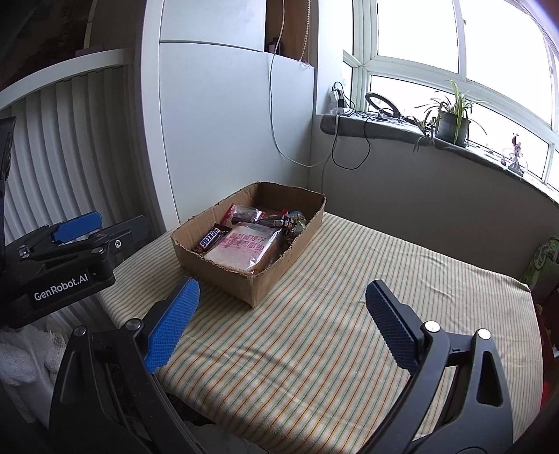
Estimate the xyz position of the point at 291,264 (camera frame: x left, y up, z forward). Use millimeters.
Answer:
(-18, -71, 344)

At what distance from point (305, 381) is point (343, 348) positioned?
62 mm

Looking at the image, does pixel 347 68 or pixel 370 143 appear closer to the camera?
pixel 370 143

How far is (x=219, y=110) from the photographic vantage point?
1.420ft

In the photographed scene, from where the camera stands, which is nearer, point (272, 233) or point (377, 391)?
point (377, 391)

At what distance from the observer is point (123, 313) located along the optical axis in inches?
9.17

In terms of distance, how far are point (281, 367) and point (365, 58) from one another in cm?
165.1

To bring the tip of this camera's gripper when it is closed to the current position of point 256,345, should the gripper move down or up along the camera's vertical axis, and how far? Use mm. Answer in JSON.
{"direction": "down", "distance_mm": 111}

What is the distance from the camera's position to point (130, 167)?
404 mm

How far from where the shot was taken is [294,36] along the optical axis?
0.619m

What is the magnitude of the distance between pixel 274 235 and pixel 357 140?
23.28 inches

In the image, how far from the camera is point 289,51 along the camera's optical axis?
0.660m

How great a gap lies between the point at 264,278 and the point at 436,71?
158.2 centimetres

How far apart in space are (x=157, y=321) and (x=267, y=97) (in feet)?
2.019

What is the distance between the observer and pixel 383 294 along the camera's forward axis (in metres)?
0.091

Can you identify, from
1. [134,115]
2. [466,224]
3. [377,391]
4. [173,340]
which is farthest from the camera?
[466,224]

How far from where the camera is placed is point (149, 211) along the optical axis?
443 mm

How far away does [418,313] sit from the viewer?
25.2 cm

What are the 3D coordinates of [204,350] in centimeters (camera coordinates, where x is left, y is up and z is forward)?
(8.8, -15.1, 20.8)

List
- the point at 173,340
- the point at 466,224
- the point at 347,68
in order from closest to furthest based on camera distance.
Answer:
the point at 173,340 < the point at 466,224 < the point at 347,68

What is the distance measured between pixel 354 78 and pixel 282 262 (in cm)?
145.0

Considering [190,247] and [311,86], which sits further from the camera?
[311,86]

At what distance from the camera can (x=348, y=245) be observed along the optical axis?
391mm

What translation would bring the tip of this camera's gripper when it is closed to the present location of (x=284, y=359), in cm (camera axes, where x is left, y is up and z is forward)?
(-0.4, -12.1, 7.8)

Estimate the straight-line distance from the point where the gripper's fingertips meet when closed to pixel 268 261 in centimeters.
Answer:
19.6

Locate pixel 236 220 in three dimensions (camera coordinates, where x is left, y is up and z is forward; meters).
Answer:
(0.083, 0.001, 0.398)

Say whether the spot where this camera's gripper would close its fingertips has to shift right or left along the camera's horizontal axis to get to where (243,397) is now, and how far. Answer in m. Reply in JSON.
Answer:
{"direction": "left", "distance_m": 0.040}
